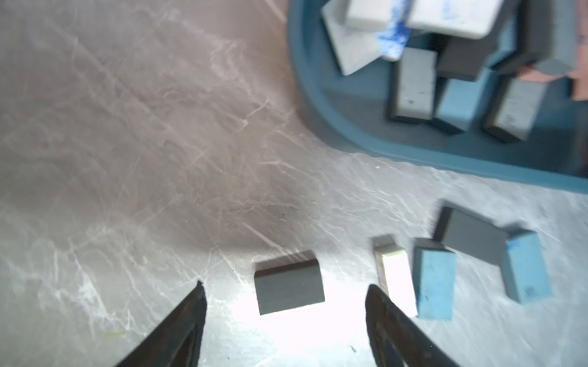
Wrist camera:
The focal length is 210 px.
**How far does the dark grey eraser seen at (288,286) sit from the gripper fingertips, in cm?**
4.8 cm

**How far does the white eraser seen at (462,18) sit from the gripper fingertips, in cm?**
17.2 cm

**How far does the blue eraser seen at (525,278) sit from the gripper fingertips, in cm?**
17.4 cm

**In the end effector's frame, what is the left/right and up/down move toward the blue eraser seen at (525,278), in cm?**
16.7 cm right, 3.5 cm down

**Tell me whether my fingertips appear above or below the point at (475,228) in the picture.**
below

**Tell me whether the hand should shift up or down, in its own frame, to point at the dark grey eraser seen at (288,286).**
down

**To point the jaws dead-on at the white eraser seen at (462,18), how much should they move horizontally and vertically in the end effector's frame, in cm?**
10.1 cm right, 11.3 cm up

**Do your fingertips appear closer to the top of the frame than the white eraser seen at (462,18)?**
no

